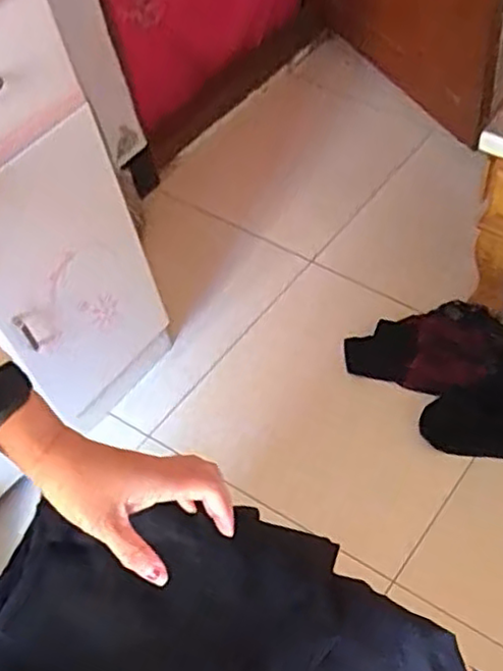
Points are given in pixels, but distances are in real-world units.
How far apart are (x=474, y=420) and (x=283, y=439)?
42.9 cm

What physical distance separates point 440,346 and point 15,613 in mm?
1175

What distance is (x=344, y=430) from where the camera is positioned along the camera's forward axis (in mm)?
1512

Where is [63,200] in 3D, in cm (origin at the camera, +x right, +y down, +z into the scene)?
(-28.7, -19.5, 123.9)

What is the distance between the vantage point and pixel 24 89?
1074 millimetres

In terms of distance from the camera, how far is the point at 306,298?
1.73m

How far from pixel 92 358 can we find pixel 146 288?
18.0 centimetres

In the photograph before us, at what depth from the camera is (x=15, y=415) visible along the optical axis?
18.51 inches

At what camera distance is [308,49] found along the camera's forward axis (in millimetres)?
2272

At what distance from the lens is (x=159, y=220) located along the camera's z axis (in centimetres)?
197.1

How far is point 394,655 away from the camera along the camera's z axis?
51.3 cm

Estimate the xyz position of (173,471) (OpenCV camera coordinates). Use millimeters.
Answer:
(-55, 101, 502)

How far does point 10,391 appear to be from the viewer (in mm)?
472

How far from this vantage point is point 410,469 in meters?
1.41

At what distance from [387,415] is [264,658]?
1035 millimetres

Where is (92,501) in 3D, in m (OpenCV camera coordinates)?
(-0.104, 0.114, 0.467)

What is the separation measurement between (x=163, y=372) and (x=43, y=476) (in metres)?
1.21
